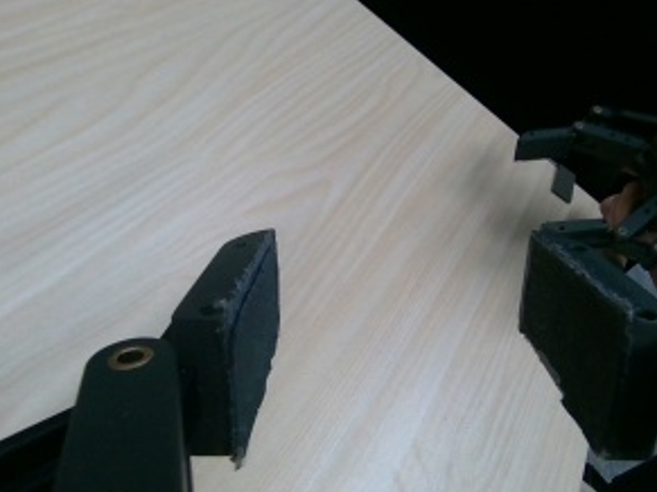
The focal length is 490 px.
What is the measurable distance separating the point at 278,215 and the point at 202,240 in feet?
0.17

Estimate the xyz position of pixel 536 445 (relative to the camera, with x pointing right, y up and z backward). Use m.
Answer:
(0.123, -0.118, -0.283)

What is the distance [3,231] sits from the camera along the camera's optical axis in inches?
9.14

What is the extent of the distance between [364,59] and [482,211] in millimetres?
167

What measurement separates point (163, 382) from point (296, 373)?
0.638 feet

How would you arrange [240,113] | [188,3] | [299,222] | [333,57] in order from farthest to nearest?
[333,57] → [188,3] → [240,113] → [299,222]

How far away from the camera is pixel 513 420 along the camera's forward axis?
0.29 m

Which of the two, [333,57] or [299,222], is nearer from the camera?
[299,222]

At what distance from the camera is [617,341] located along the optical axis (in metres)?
0.07

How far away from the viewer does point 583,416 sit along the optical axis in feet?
0.25

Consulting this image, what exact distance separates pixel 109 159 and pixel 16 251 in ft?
0.23

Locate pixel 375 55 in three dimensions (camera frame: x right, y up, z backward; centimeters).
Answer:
(4.3, 17.1, -43.3)

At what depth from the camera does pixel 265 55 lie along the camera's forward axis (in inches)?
14.64

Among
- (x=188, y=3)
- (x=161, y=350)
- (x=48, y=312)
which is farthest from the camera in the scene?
(x=188, y=3)

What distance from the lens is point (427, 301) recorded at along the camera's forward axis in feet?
1.01

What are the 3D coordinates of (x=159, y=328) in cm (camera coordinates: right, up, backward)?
(-8.0, -3.9, -23.7)

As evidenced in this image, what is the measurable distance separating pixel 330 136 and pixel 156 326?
0.19 m

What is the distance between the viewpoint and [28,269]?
22.8cm

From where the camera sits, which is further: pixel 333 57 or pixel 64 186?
pixel 333 57

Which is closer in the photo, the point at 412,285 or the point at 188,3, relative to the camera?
the point at 412,285

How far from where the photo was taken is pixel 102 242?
0.814ft

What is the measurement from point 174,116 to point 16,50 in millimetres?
91

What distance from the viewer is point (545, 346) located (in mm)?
87
